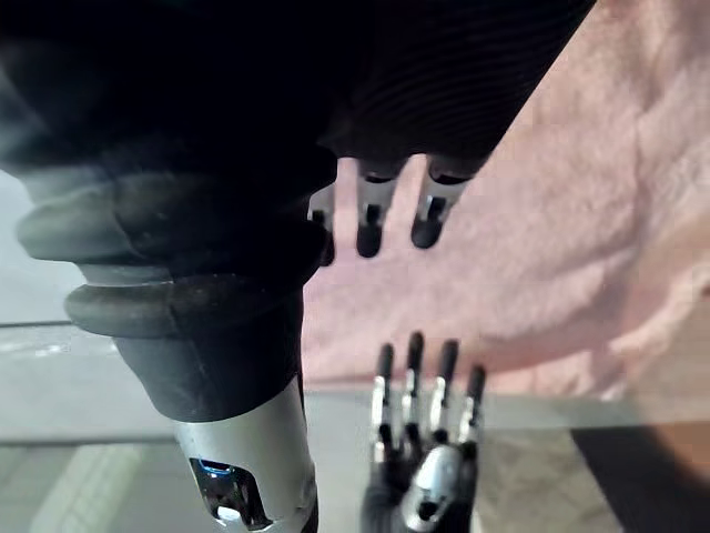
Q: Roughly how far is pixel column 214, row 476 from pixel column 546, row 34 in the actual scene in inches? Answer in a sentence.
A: They're about 5 in apart.
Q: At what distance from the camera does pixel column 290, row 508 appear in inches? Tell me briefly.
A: Looks like 4 in.
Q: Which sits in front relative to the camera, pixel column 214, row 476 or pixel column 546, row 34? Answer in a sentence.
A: I'd say pixel column 546, row 34.
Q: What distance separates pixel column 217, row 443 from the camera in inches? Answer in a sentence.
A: It's about 3 in away.
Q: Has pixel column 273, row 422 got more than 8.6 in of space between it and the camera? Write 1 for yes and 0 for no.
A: 0
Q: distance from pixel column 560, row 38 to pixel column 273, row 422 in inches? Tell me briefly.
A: Looks like 4 in.
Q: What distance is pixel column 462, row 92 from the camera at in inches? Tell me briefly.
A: About 3 in.
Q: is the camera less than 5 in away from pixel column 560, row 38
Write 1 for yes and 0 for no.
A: 1
